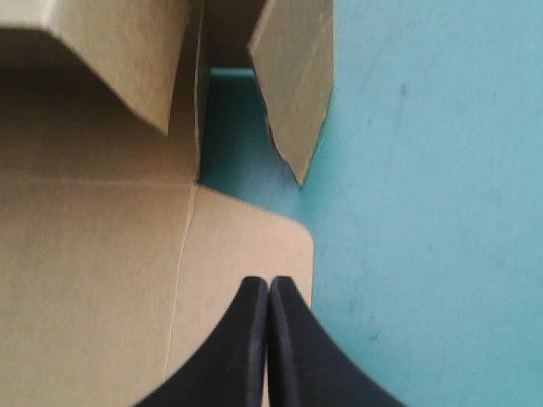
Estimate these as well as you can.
Of the spot at pixel (542,360) and the spot at pixel (41,146), the more distant from the viewpoint is the spot at pixel (41,146).
Of the spot at pixel (250,366) and the spot at pixel (441,79), the more distant from the viewpoint is the spot at pixel (441,79).
Of the spot at pixel (265,70) and the spot at pixel (536,117), the more distant from the viewpoint is the spot at pixel (536,117).
The photo places the spot at pixel (313,121) at a depth of 33 centimeters.
The distance of the spot at pixel (542,360) from the spot at pixel (441,79) is about 21 centimeters.
Straight-line distance, the spot at pixel (41,146) to the spot at pixel (250,366): 36 centimeters.
Measured in 3D, the distance from the spot at pixel (265,70) to the spot at pixel (313,121) is 12 centimeters.
